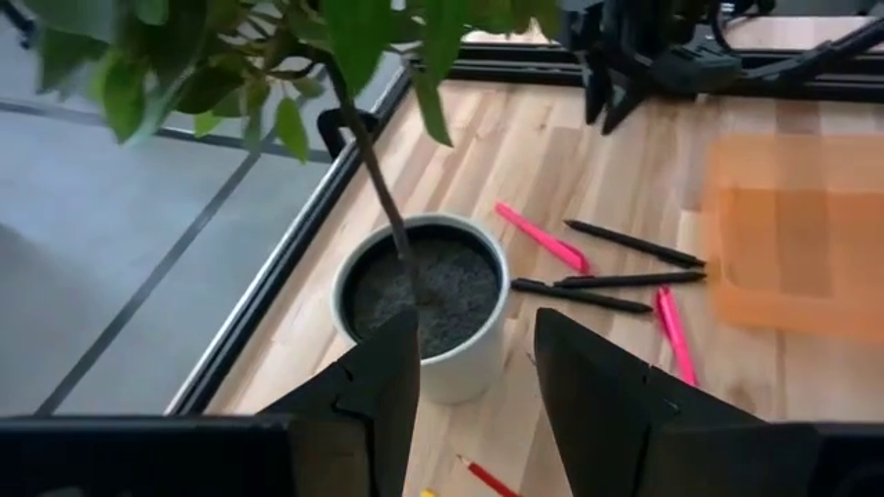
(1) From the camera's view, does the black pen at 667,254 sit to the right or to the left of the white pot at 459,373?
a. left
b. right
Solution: b
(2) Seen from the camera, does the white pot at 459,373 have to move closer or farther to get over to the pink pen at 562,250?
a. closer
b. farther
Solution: b
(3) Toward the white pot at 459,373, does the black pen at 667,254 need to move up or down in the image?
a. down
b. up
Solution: a
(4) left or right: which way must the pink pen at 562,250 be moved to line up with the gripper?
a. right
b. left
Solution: b
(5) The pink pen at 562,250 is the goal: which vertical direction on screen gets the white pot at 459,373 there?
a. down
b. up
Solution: b
